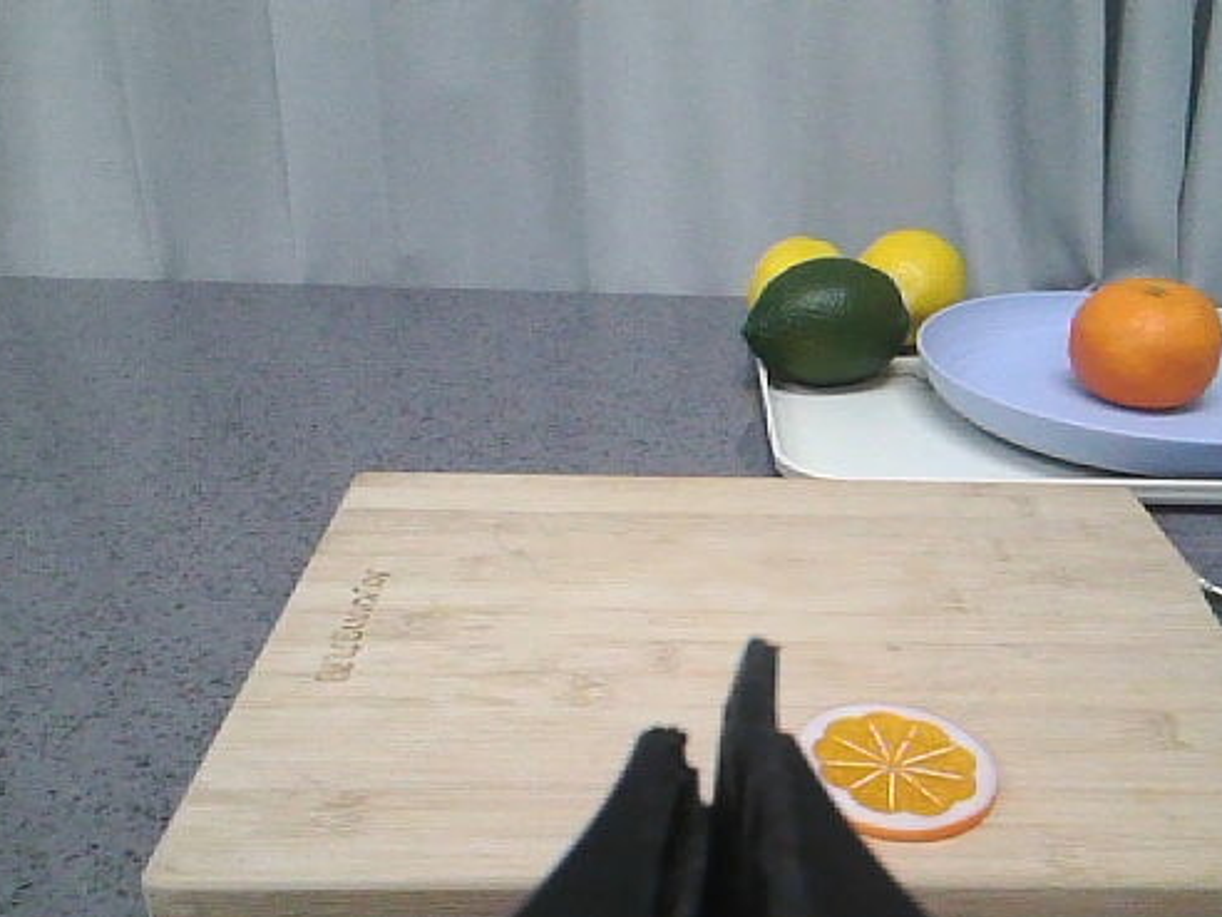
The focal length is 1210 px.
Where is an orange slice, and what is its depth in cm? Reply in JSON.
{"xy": [907, 776], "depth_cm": 34.2}
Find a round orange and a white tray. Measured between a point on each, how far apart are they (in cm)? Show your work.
Round orange: at (1143, 334), depth ≈ 60.1 cm
White tray: at (885, 428), depth ≈ 62.0 cm
Difference in the image plane ≈ 13.2 cm
Depth difference = 62.0 − 60.1 = 1.9 cm
Straight-line distance = √(difference in the image plane² + depth difference²) = √(13.2² + 1.9²) = 13.3 cm
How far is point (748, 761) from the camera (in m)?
0.112
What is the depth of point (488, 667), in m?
0.390
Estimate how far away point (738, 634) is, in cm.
41.1
